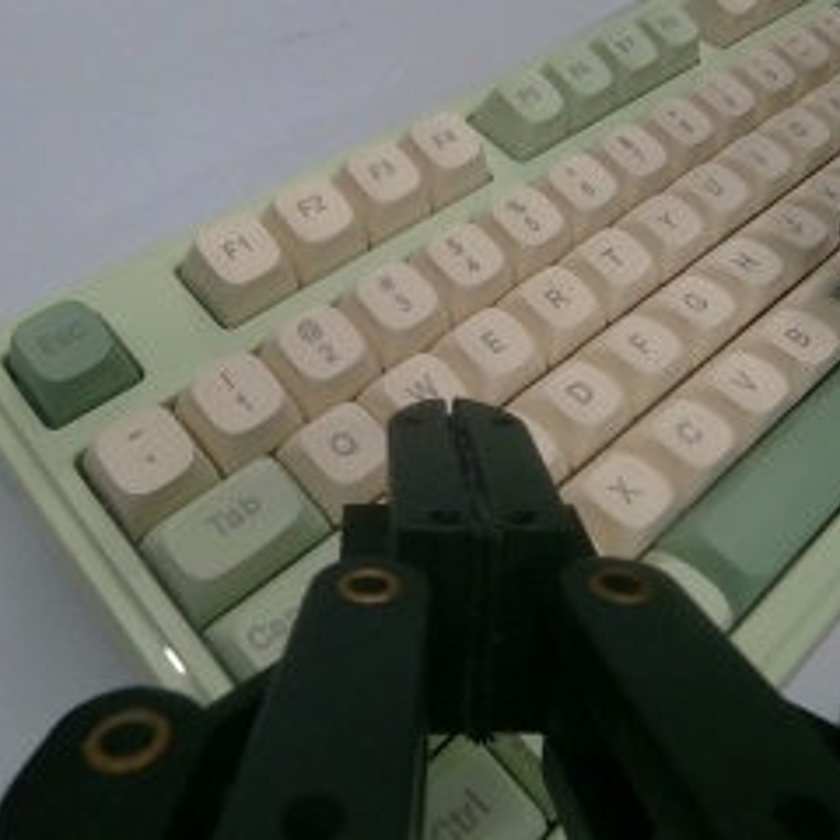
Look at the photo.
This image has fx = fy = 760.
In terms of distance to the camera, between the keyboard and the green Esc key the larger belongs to the keyboard.
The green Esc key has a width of 1.9 cm.
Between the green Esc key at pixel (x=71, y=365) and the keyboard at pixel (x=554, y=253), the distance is 10.2 cm.
